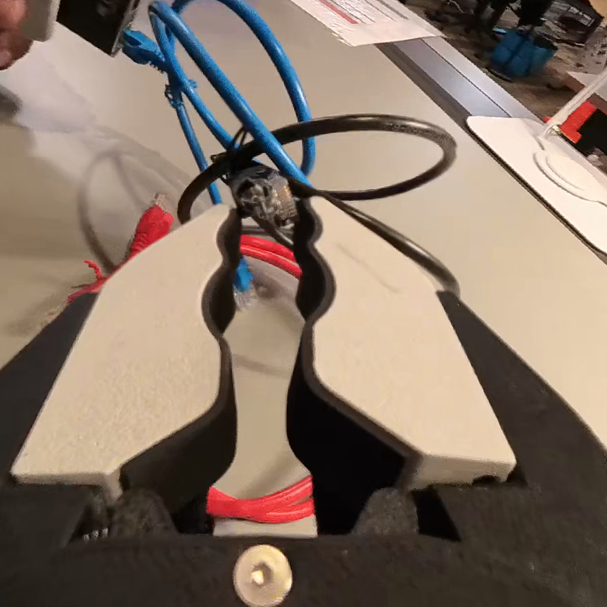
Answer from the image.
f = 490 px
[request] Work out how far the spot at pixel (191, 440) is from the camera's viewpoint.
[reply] Around 7cm.
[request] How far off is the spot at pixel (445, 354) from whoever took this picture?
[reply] Around 8cm.
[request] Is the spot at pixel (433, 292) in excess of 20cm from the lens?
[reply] No.
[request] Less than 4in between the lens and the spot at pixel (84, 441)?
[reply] Yes.
